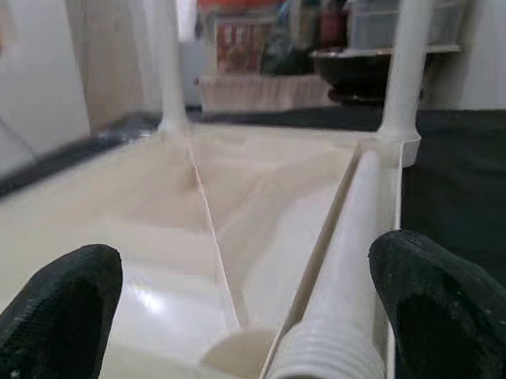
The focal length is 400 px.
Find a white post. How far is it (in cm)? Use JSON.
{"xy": [174, 124], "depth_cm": 59.6}
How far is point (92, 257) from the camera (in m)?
0.089
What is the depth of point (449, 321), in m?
0.072
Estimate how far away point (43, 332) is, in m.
0.065
